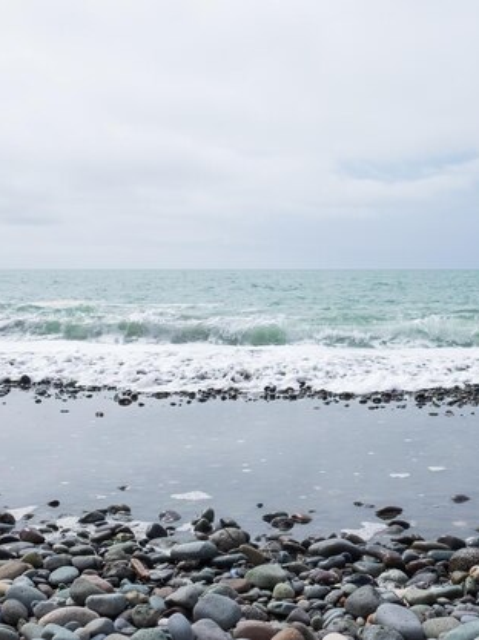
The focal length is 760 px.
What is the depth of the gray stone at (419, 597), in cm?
449.2
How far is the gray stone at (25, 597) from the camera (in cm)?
439.5
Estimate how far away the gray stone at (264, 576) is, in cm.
475.0
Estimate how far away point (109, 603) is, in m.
4.27
